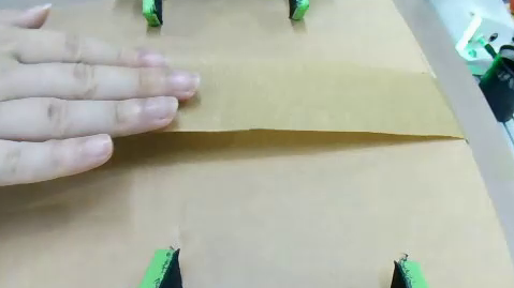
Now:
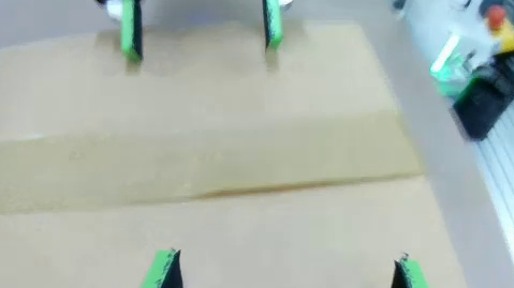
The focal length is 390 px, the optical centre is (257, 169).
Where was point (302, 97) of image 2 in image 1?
[335, 58]
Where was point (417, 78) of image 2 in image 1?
[445, 53]
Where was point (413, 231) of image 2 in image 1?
[455, 196]
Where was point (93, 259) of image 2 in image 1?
[112, 222]
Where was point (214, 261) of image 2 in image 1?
[245, 224]
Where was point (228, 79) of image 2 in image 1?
[257, 39]
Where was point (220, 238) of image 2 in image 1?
[252, 199]
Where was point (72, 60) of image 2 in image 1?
[92, 22]
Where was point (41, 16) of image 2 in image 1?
out of view
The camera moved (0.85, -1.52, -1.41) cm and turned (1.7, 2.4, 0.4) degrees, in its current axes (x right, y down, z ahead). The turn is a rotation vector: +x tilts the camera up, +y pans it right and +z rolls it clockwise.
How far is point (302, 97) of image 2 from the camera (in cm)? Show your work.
Same point in image 1: (335, 58)
Lens distortion: too large to triangulate
Depth ≈ 24.1 cm
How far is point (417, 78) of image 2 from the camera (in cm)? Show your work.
Same point in image 1: (445, 53)
Lens distortion: too large to triangulate
Depth ≈ 42.1 cm
